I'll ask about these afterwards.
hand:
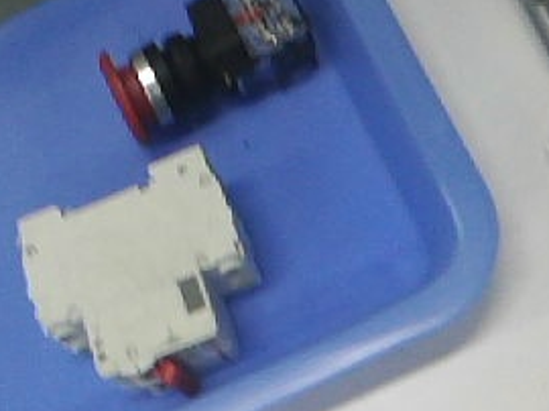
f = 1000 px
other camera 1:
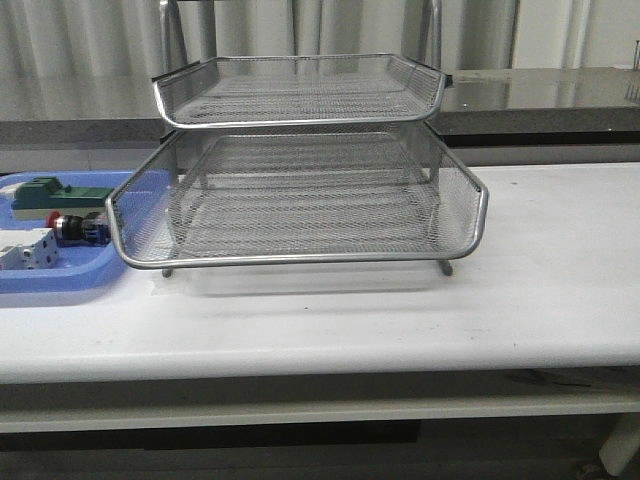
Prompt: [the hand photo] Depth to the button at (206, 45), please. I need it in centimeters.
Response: 36.0 cm

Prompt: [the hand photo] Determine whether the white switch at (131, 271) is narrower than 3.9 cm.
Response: no

